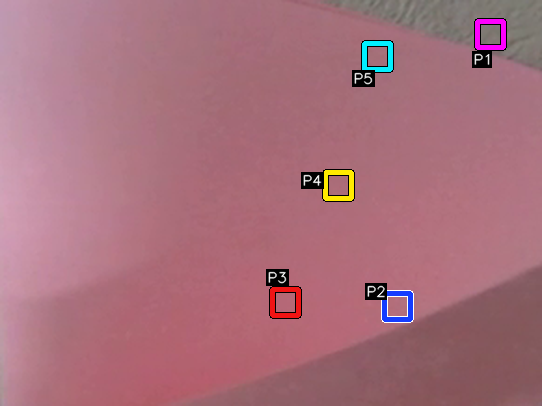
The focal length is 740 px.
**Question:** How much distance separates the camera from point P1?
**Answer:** 2.5 inches

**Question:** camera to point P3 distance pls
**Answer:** 3.1 inches

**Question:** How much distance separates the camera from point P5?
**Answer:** 2.7 inches

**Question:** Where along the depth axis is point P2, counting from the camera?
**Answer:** 2.9 inches

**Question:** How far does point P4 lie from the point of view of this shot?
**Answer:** 2.9 inches

